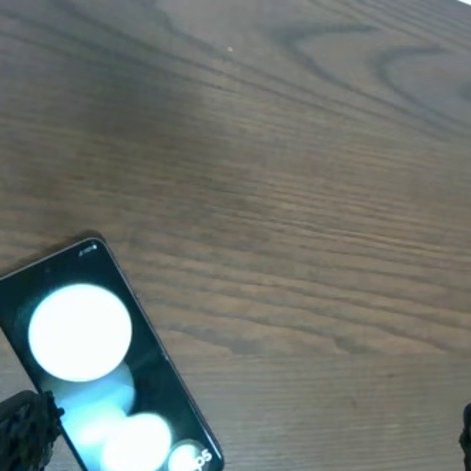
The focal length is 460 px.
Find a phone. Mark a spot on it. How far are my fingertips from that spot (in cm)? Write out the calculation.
Where the fingertips would meet: at (256, 420), depth ≈ 9.5 cm
Phone: at (84, 342), depth ≈ 26.4 cm
Ahead = object depth - fingertip depth = 26.4 - 9.5 = 16.9 cm
Right of the fingertips ≈ -10.0 cm
Down from the fingertips ≈ 1.5 cm
Straight-line distance = sqrt(ahead^2 + right^2 + down^2) = sqrt(16.9^2 + (-10.0)^2 + 1.5^2) = 19.7 cm
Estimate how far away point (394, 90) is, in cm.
40.9
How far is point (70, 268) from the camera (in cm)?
26.9
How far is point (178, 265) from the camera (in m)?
0.302
